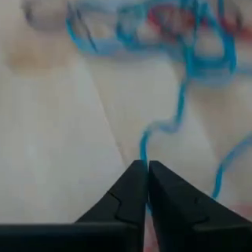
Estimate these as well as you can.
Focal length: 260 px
camera to the surface at column 31, row 62 distance pls
[centimetres]
14.1 centimeters
Does the surface at column 41, row 72 lie beyond 9 centimeters of the camera? Write 1 for yes and 0 for no.
1
Tell me by how much the surface at column 85, row 53 is farther from the camera than the surface at column 103, row 246. [centimetres]
11.1 centimeters
